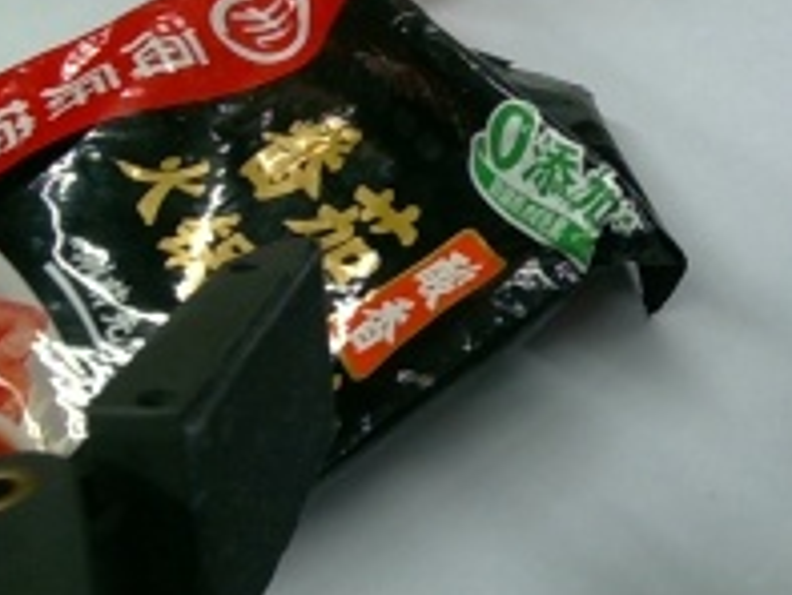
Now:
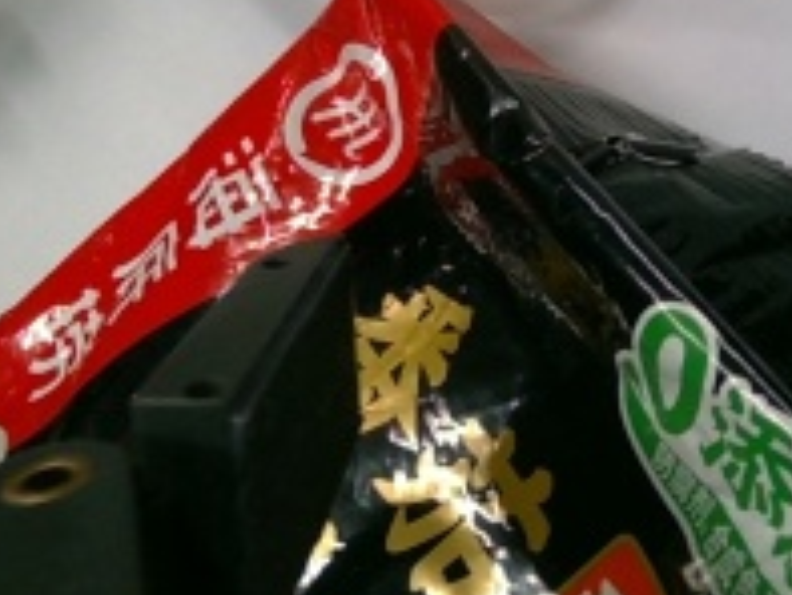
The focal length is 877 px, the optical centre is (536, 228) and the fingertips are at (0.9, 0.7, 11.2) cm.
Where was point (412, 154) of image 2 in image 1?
[315, 47]
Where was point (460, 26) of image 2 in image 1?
out of view
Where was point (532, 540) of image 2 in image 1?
[405, 240]
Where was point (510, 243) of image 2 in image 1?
[393, 91]
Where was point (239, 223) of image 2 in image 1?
[175, 67]
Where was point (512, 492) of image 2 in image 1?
[391, 219]
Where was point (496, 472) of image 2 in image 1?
[379, 210]
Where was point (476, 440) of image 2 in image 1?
[364, 195]
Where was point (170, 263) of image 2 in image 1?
[114, 83]
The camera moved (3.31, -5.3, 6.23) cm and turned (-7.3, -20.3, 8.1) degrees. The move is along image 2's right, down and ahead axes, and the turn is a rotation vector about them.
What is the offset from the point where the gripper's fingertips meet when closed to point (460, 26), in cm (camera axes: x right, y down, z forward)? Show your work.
Match in image 1: out of view, so can't triangulate
Depth by eye ~ 11.7 cm
Right of the camera = (x - centre x) * depth / focal length = (460 - 536) * 11.7 / 877 = -1.0 cm
Down from the camera = (y - centre y) * depth / focal length = (26 - 228) * 11.7 / 877 = -2.7 cm
From the fingertips = (right, down, depth) - fingertips = (-1.0, -2.7, 11.7) - (0.9, 0.7, 11.2) = (-1.9, -3.4, 0.5) cm
Would the fingertips close on that exact spot? no
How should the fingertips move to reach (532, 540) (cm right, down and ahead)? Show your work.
Match in image 1: (405, 240)
Lens distortion: small
Corrected for the turn = (405, 240) rotated by (7.3, 20.3, -8.1) degrees = (714, 123)
Disparity in y = 123 - 540 = -417 px
Pixels from centre = 123 - 228 = -105 px
Depth = (focal length * move down - pixels from centre * move ahead) / disparity = (877 * (-5.3) - (-105) * 6.23) / (-417) = (-4648.1 - (-654.15)) / (-417) = -3993.95 / (-417) = 9.6 cm
Right of the camera = (x - centre x) * depth / focal length = (532 - 536) * 9.6 / 877 = 0.0 cm
Down from the camera = (y - centre y) * depth / focal length = (540 - 228) * 9.6 / 877 = 3.4 cm
From the fingertips = (right, down, depth) - fingertips = (0.0, 3.4, 9.6) - (0.9, 0.7, 11.2) = (-0.9, 2.7, -1.6) cm
Would the fingertips close on that exact spot? no
